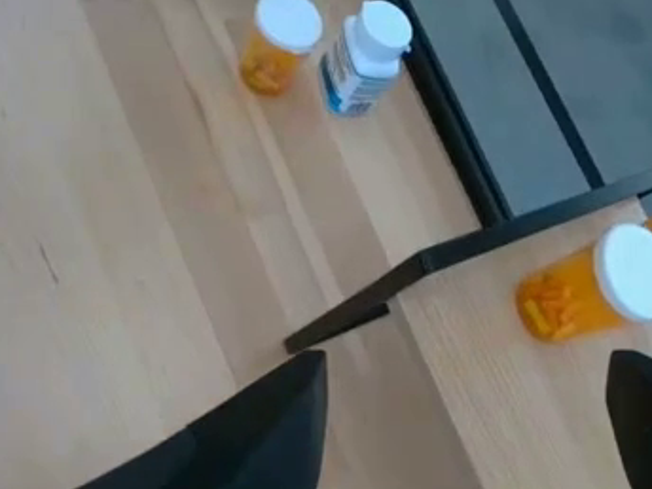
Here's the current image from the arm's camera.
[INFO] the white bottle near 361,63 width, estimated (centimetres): 4.9
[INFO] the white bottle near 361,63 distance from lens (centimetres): 43.8
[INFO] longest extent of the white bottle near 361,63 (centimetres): 8.9
